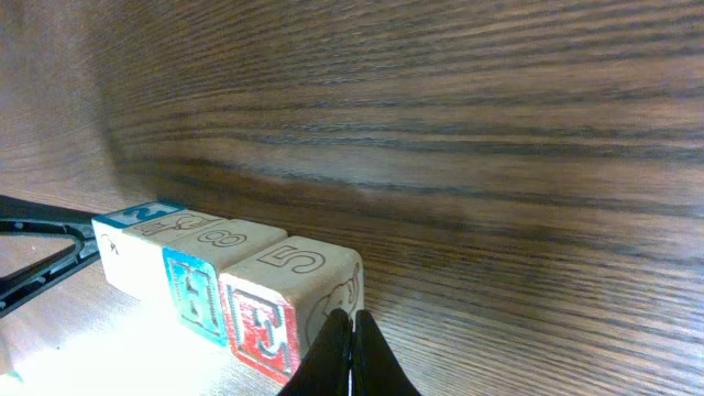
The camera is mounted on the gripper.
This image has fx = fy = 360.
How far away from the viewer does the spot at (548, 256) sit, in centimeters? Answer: Around 8.1 cm
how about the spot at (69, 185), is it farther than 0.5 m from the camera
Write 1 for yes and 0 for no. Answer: 0
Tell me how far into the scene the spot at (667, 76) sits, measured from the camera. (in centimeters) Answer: Around 6.3 cm
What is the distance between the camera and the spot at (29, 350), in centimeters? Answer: Around 51.0 cm
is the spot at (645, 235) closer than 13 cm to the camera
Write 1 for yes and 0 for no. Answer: 1
